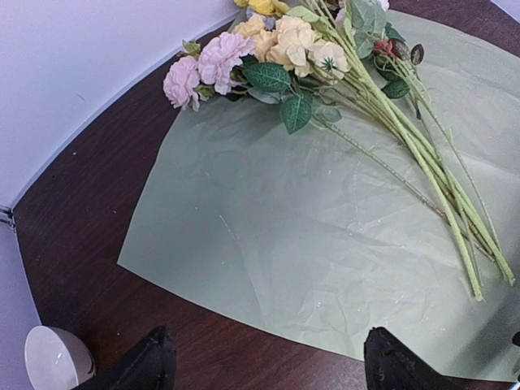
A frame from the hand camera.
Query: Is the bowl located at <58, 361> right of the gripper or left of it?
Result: Left
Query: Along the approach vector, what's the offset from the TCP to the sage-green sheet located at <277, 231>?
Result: 19.4 cm
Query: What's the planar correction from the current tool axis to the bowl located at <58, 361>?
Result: Left by 28.9 cm; down by 21.8 cm
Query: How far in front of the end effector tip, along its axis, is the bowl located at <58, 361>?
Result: 8.0 cm
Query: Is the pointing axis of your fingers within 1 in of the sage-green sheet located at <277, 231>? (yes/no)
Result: No
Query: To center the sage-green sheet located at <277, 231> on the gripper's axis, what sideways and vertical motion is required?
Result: Right by 0.9 cm; down by 6.2 cm
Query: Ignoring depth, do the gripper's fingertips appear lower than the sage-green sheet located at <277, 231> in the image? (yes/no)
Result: Yes
